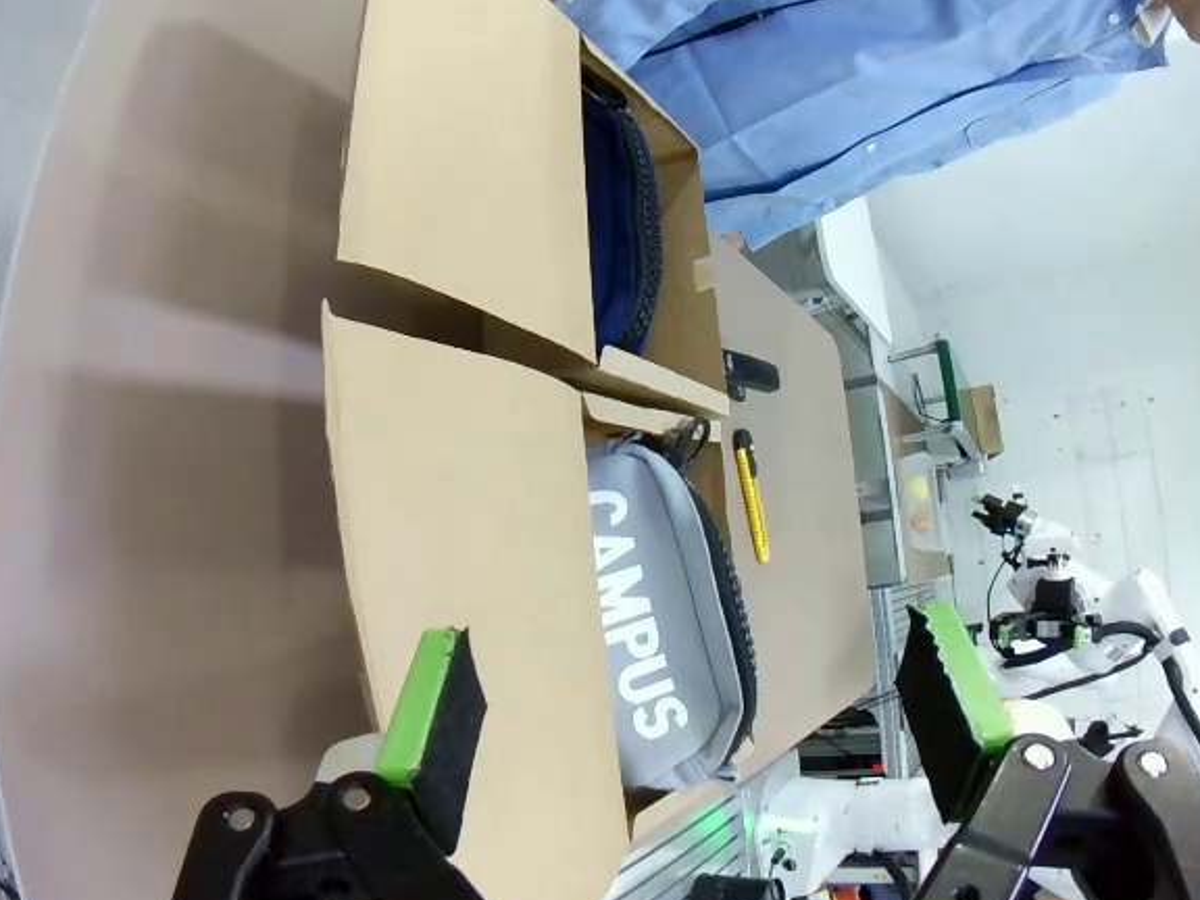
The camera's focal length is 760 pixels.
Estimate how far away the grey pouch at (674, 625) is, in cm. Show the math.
Physical size ~ 18.5 cm
Edges: (651, 449), (696, 781)
Apparent size = sqrt((696 - 651)**2 + (781 - 449)**2) = 335 px
Distance = focal length * physical size / apparent size = 760 * 18.5 / 335 = 42.0 cm
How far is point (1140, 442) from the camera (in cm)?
275.9
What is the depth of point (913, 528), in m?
2.200
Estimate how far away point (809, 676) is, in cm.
88.8
